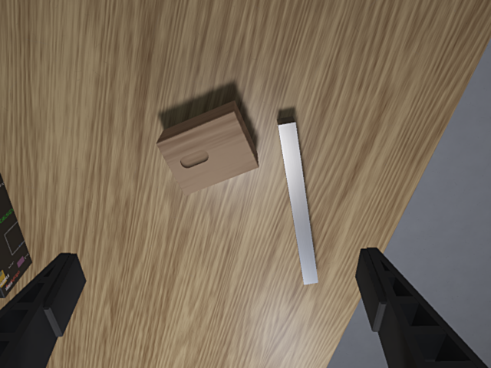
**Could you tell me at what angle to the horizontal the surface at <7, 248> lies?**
90°

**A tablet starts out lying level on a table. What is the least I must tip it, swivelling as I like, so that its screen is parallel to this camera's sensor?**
26°

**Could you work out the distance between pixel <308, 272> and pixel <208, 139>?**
19.7 cm

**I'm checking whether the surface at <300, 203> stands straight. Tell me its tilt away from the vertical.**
90°

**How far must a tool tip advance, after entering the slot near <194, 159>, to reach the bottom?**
0.3 cm

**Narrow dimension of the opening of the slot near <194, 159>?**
1.2 cm

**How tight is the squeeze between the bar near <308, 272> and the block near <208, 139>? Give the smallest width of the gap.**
2.5 cm

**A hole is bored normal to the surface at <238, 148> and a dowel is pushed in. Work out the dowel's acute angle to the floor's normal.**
0°

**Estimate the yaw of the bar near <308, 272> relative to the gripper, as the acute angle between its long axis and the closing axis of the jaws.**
80°

